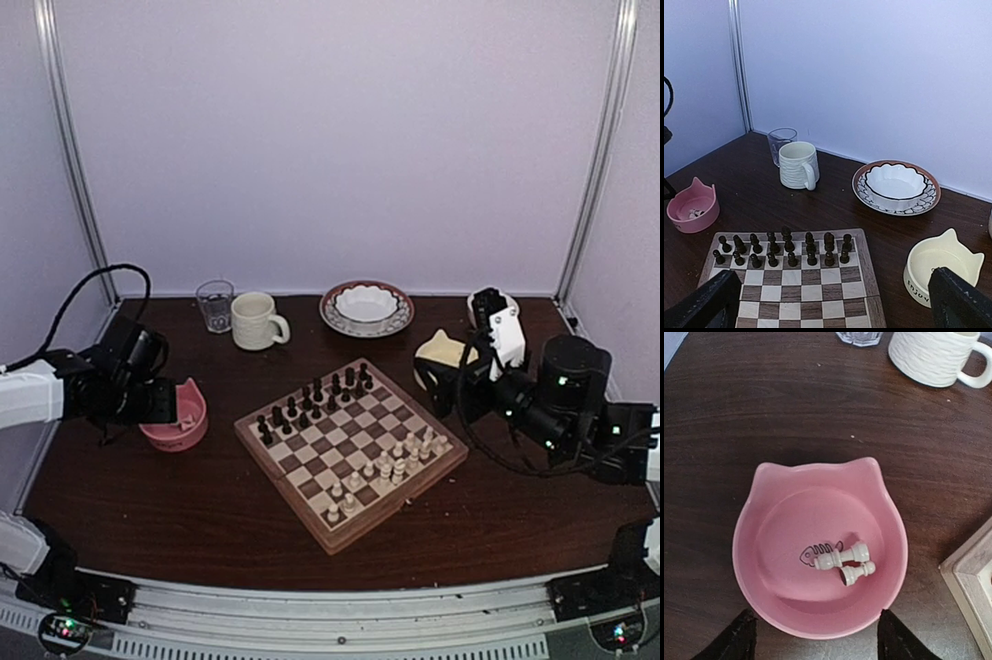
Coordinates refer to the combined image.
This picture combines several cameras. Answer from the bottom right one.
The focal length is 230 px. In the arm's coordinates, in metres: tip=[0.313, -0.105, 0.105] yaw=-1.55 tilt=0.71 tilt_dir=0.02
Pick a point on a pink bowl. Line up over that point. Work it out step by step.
Pink bowl: at (816, 621)
Spot straight below the gripper: (816, 598)
Error right in the image ≈ -0.001 m
Error up in the image ≈ -0.017 m
Image right, in the arm's axes = (cos(yaw), sin(yaw)) = (cos(-1.55), sin(-1.55)) = (0.021, -1.000)
Image up, in the arm's axes = (-sin(yaw), cos(yaw)) = (1.000, 0.021)
Move = error right × image right + error up × image up = -0.001 × (0.021, -1.000) + (-0.017) × (1.000, 0.021) = (-0.017, 0.001) m
Target = tip + move = (0.313, -0.105) + (-0.017, 0.001) = (0.296, -0.104) m
Distance to move = √((-0.017)² + 0.001²) = 0.017 m
Already lined up (within 0.02 m)? 0.017 < 0.02, so yes
